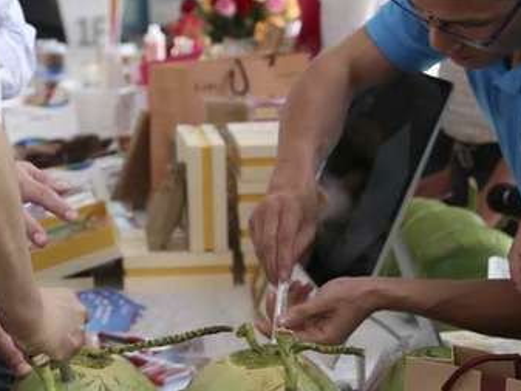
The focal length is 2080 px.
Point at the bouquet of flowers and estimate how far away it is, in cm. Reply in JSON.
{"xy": [238, 13], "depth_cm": 472.2}
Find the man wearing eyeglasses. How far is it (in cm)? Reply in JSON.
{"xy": [515, 59], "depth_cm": 240.2}
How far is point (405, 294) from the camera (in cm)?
226.7
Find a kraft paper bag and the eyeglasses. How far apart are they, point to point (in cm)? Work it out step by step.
Kraft paper bag: pixel (204, 85), depth ≈ 370.0 cm
Eyeglasses: pixel (449, 27), depth ≈ 233.9 cm
Offset in the image plane ≈ 23.4 cm
Depth offset = 370.0 − 233.9 = 136.1 cm
Straight-line distance = √(offset in the image plane² + depth offset²) = √(23.4² + 136.1²) = 138.1 cm
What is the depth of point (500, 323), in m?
2.230
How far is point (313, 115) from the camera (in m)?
2.726
